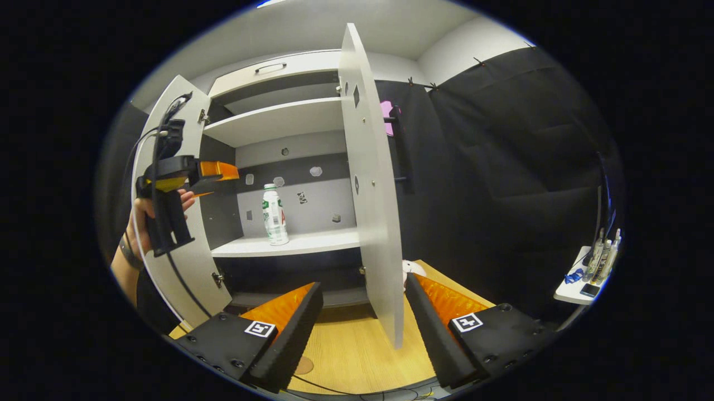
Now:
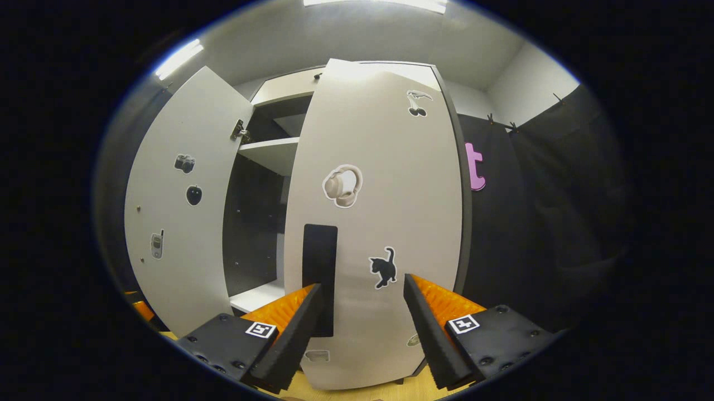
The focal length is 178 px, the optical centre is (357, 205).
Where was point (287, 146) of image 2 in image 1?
[239, 121]
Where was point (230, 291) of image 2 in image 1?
[211, 245]
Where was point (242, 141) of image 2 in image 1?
[205, 124]
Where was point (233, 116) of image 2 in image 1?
[198, 108]
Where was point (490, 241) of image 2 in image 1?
[417, 179]
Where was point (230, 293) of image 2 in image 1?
[211, 247]
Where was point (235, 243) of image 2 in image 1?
[208, 203]
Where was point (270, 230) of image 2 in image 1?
[232, 192]
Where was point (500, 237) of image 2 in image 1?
[426, 175]
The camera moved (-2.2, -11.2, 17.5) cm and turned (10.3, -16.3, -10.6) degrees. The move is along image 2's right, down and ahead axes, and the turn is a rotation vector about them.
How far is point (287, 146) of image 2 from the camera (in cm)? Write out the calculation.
Same point in image 1: (239, 121)
Lens distortion: too large to triangulate
Estimated depth ≈ 34.8 cm
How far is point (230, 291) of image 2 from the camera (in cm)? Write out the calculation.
Same point in image 1: (211, 245)
Lens distortion: too large to triangulate
Estimated depth ≈ 33.8 cm
